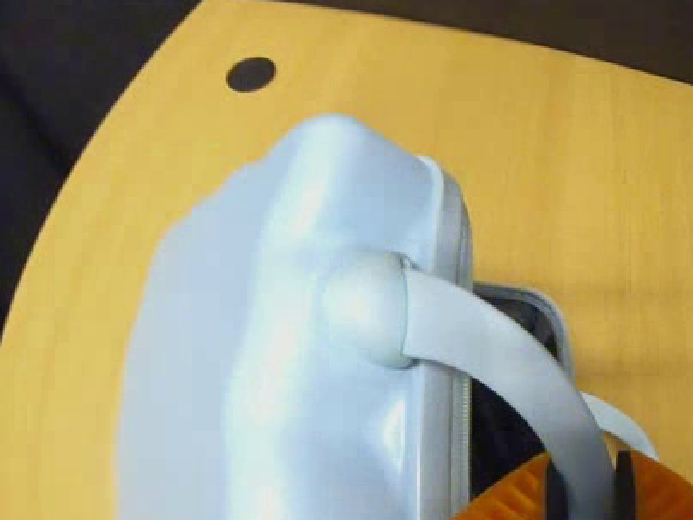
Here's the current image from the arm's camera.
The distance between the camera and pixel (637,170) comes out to 50.1 cm.
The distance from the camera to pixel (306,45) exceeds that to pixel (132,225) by 10.2 cm.
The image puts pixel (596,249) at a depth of 46.1 cm.
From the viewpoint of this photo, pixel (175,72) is 60.1 cm away.
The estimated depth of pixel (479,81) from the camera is 56.9 cm.
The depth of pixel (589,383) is 40.3 cm.
